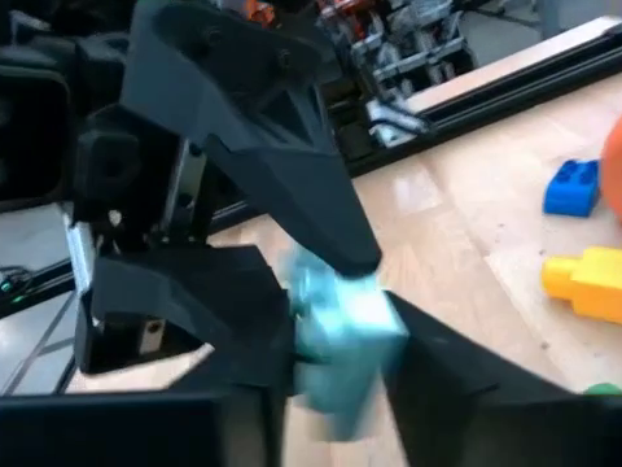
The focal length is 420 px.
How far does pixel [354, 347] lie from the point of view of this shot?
8.1cm
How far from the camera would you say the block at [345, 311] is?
8.3cm
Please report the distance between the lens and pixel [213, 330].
11.2cm
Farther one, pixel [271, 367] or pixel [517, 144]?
Pixel [517, 144]
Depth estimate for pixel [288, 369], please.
8.5cm
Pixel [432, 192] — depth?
43.1cm
